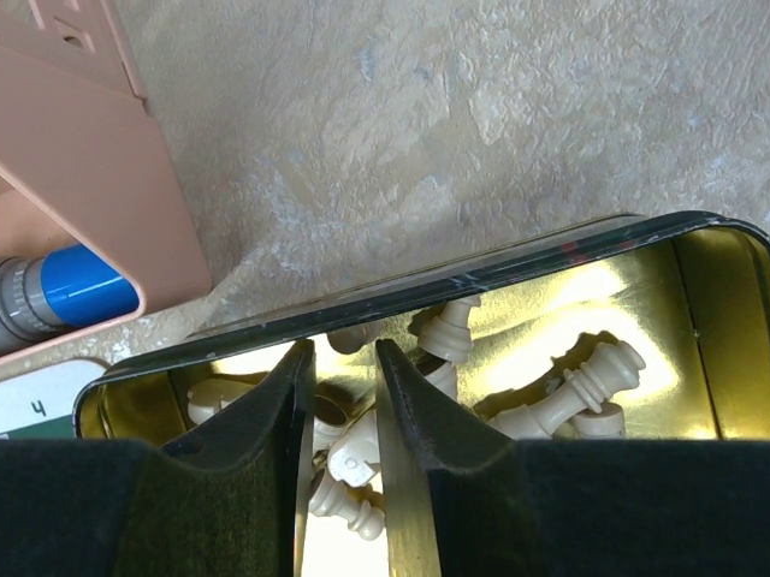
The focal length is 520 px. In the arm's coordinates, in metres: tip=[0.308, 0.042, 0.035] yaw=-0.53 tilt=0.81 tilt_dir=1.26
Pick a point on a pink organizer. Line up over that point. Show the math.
Pink organizer: pixel (1, 159)
Spot straight below the gripper: (355, 341)
Gap right in the picture ≈ -0.061 m
Gap up in the picture ≈ 0.048 m
Picture right, in the arm's axes = (cos(yaw), sin(yaw)) = (cos(-0.53), sin(-0.53)) = (0.863, -0.506)
Picture up, in the arm's axes = (-sin(yaw), cos(yaw)) = (0.506, 0.863)
Move = gap right · picture right + gap up · picture up = -0.061 · (0.863, -0.506) + 0.048 · (0.506, 0.863) = (-0.028, 0.072) m
New position = tip + move = (0.308, 0.042) + (-0.028, 0.072) = (0.280, 0.114) m
Length of the move = √((-0.028)² + 0.072²) = 0.077 m
Already lined up (within 0.02 m)? 0.077 ≥ 0.02, so no
